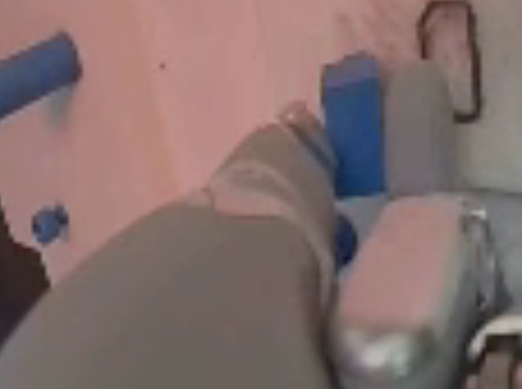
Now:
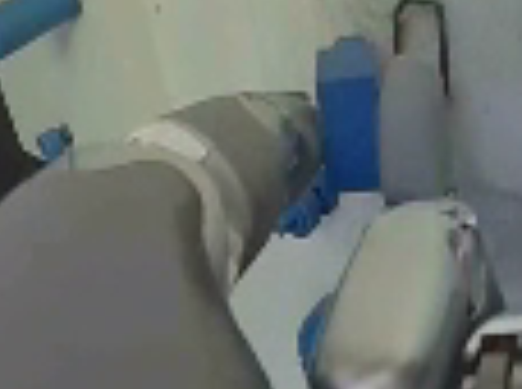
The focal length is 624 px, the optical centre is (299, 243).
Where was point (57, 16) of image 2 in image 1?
[55, 79]
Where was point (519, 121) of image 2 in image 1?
out of view
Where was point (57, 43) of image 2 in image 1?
[54, 111]
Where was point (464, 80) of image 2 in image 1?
[497, 81]
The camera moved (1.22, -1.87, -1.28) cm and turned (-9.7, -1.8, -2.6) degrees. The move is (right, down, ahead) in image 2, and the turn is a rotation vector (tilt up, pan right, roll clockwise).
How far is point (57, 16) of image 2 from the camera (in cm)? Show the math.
Match in image 1: (55, 79)
Lens distortion: too large to triangulate
Depth by eye ≈ 22.1 cm
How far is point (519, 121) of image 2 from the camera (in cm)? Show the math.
Match in image 1: out of view, so can't triangulate
Depth by eye ≈ 13.4 cm
